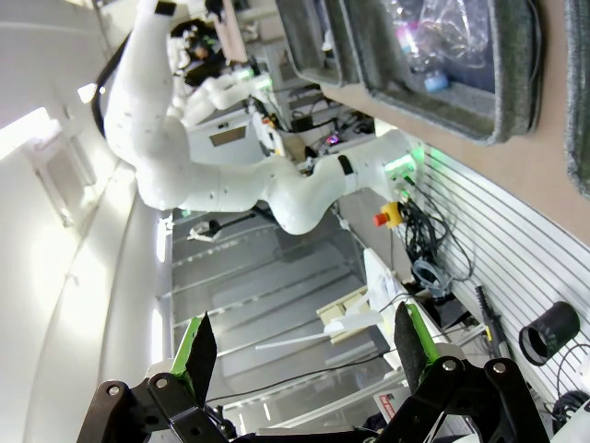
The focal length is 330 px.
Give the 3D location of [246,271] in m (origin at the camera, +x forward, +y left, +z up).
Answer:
(4.190, 0.582, -0.524)

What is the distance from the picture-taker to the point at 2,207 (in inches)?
60.72

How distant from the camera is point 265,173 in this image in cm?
76.9

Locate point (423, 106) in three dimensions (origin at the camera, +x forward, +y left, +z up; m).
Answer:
(0.409, -0.176, 0.166)

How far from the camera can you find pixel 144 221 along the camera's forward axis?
4190 millimetres

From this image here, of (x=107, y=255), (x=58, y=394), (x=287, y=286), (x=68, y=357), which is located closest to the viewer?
(x=58, y=394)

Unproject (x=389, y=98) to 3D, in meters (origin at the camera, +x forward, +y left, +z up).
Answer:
(0.455, -0.142, 0.194)

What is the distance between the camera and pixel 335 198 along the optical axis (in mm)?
839

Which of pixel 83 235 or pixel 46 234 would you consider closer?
pixel 46 234

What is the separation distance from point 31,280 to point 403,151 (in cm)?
215.5

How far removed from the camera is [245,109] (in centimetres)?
301.3

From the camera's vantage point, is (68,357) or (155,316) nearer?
(68,357)

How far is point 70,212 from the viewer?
7.905ft

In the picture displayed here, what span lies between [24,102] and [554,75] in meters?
3.218

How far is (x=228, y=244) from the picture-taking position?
4510 mm

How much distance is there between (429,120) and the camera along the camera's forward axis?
37.4 centimetres

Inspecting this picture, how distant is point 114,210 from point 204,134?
4.256 feet

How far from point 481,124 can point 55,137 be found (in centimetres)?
328.8

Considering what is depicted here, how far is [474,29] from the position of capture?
0.262 metres

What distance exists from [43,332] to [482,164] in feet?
7.335

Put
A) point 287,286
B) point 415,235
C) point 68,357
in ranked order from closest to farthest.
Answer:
point 415,235 < point 68,357 < point 287,286

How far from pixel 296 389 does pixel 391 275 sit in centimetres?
262.3

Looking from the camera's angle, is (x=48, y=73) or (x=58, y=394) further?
(x=48, y=73)
